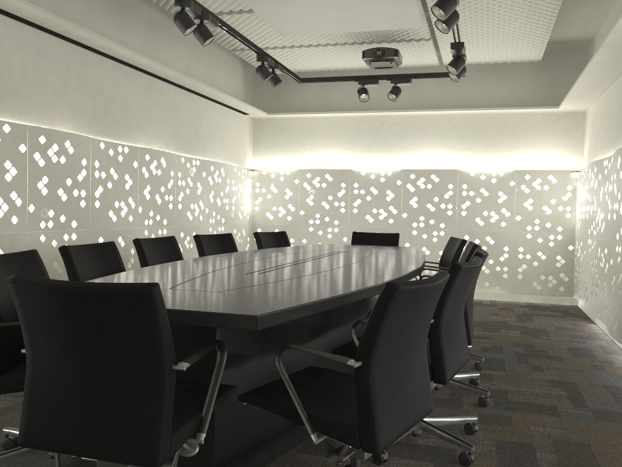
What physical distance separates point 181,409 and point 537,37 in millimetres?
4783

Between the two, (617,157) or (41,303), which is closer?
(41,303)

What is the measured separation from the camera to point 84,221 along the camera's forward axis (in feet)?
13.6

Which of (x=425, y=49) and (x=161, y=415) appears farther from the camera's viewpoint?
(x=425, y=49)

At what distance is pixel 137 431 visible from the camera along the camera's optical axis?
1.43 metres

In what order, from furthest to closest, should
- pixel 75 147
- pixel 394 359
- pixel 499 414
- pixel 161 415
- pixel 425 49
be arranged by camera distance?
pixel 425 49 > pixel 75 147 > pixel 499 414 > pixel 394 359 > pixel 161 415

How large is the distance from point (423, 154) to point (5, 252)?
448 centimetres

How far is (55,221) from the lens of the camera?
3.88 meters

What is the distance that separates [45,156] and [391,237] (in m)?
2.77

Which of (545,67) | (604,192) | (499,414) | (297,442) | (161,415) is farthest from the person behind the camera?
(545,67)

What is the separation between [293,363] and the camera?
7.54 ft

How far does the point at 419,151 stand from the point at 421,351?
506 cm

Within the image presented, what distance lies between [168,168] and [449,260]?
8.29ft

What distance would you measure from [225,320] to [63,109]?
301 centimetres

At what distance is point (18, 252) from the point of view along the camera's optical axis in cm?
221

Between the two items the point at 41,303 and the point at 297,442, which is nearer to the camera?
the point at 41,303

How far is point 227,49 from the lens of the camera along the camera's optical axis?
21.0 feet

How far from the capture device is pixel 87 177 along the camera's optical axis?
4.15 meters

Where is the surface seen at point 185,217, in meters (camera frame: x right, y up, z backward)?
(-1.16, 0.14, -5.47)

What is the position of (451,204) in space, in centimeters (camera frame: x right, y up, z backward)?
(151, 31, -638)

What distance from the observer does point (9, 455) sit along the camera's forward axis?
6.61ft

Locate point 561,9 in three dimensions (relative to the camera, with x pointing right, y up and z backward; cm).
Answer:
(211, 188, -496)

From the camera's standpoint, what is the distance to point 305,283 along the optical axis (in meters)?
2.24
